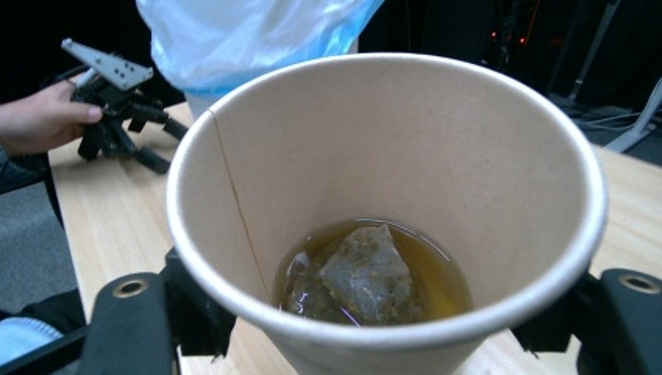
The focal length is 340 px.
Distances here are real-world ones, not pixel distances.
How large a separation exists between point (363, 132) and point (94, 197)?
1.395ft

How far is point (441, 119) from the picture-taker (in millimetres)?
101

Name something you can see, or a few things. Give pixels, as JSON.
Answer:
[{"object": "teabag", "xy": [367, 274]}]

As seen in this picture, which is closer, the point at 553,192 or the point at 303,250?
the point at 553,192

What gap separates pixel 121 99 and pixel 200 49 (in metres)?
0.19

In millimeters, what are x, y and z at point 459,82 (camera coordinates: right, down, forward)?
(35, -28, 91)

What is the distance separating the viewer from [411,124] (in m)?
0.11

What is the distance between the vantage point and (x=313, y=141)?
0.12 meters

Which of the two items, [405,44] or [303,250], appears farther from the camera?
[405,44]

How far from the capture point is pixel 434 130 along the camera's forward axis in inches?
4.18

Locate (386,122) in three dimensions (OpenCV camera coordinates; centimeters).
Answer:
(1.9, -2.2, 11.6)

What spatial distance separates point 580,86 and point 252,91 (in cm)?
232.3

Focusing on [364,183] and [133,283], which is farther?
[364,183]

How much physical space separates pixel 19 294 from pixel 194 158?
4.664 ft

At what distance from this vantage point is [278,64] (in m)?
0.28

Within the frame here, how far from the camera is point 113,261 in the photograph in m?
0.34

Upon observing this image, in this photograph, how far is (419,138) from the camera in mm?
113

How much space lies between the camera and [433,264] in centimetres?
13.0
